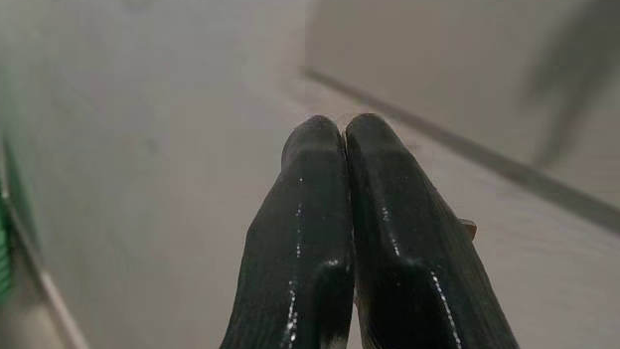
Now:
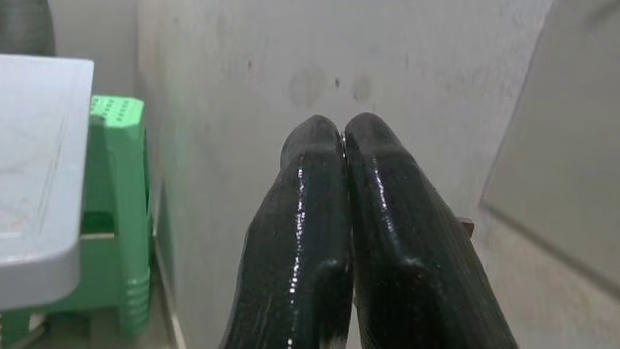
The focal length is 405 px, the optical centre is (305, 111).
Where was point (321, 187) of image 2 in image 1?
on the gripper
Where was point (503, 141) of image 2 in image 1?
[319, 5]
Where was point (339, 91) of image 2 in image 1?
out of view
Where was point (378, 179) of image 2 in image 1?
on the gripper
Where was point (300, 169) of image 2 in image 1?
on the gripper
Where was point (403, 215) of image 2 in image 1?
on the gripper
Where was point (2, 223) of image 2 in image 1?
out of view
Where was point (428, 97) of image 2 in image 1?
out of view
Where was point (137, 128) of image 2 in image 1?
out of view
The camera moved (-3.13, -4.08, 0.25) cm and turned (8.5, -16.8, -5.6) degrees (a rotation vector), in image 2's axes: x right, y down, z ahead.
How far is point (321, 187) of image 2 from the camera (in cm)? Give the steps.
In image 1: it moves with the camera, so can't triangulate
Estimated depth ≈ 6.7 cm
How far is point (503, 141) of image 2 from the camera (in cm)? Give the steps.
In image 1: (319, 5)
Lens distortion: small
Corrected for the turn = (319, 5) rotated by (-8.5, 16.8, 5.6) degrees = (449, 71)
Parallax in y = 71 − 141 = -70 px
Pixels from centre = 71 − 111 = -40 px
Depth = (focal length × move down − pixels from centre × move ahead) ÷ parallax = (405 × (-4.08) − (-40) × 0.25) ÷ (-70) = (-1652.4 − (-10)) ÷ (-70) = -1642.4 ÷ (-70) = 23.5 cm
